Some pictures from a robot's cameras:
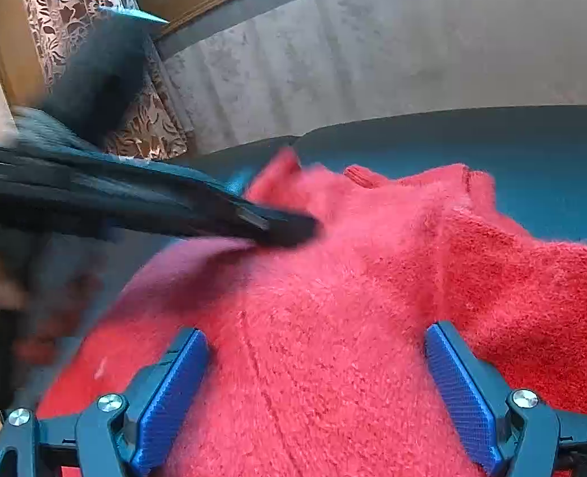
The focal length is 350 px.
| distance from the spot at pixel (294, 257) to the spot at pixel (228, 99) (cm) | 76.1 |
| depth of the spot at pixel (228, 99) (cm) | 81.5 |
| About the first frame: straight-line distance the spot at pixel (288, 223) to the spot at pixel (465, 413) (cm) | 11.8 |
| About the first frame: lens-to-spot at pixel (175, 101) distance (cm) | 82.3 |
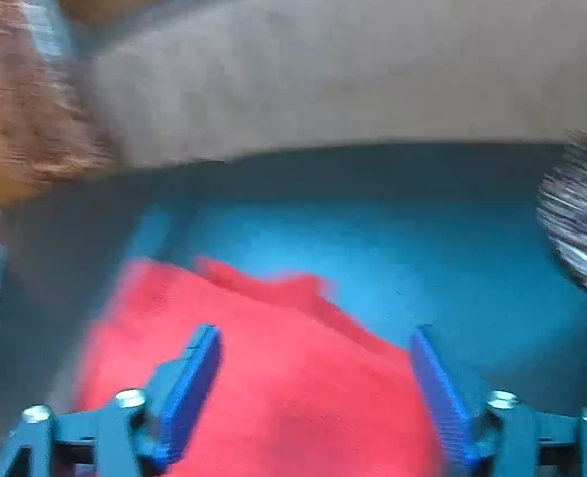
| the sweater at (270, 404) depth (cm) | 23.6 |
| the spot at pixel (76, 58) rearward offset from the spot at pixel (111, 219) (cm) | 14.7 |
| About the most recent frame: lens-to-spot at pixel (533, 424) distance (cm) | 6.4 |
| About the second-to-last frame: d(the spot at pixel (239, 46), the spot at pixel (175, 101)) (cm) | 22.8 |
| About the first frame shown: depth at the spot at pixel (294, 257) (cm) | 16.1 |
